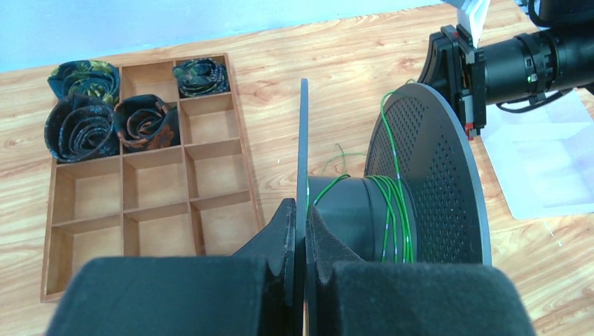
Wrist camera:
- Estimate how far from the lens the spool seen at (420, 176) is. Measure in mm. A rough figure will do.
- Depth: 159mm.
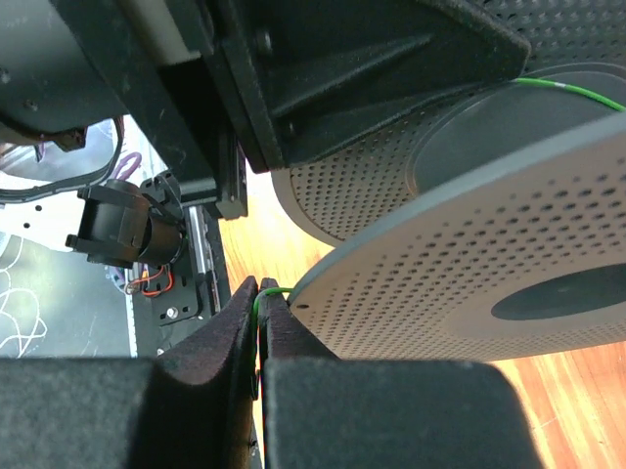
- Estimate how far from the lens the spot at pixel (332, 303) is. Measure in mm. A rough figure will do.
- Depth: 120mm.
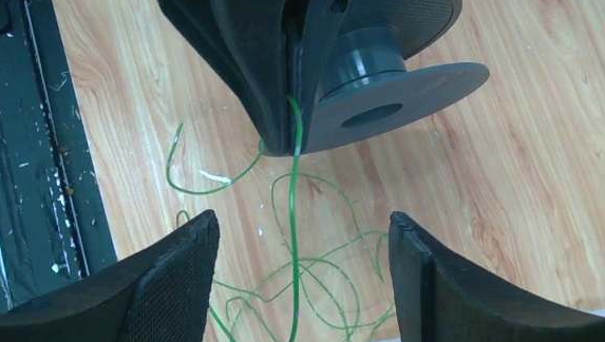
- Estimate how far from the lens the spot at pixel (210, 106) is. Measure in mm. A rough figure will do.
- Depth: 476mm.
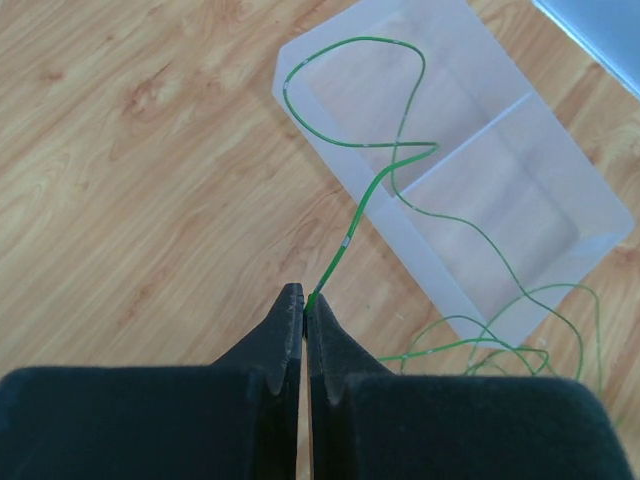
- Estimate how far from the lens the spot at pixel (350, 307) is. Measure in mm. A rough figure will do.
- Depth: 363mm.
